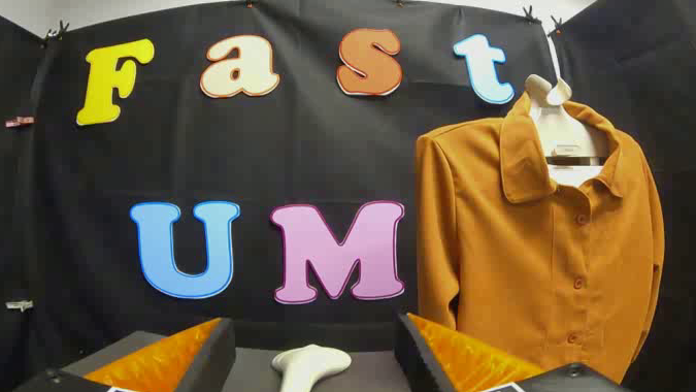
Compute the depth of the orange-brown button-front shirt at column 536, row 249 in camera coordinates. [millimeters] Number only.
380
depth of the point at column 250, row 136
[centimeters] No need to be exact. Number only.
90
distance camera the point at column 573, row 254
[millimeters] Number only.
376
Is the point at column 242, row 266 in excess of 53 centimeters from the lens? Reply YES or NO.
YES
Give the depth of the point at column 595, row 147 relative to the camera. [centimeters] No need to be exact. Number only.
41
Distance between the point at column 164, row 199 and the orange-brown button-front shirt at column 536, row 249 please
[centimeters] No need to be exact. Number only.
90
